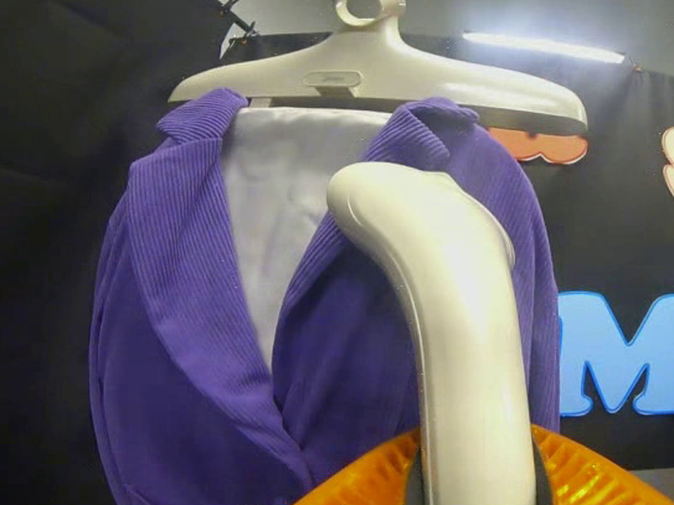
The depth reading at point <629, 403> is 23.8 inches.
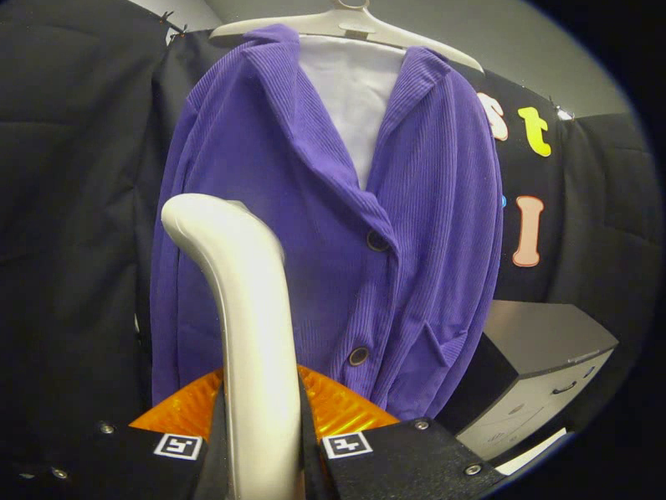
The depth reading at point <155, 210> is 25.6 inches.
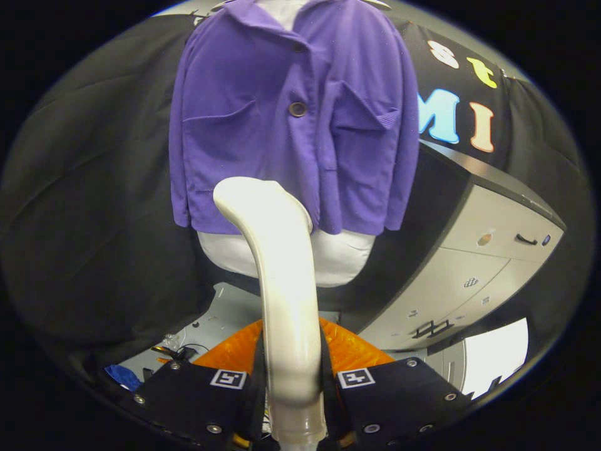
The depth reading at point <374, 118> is 8.2 inches.
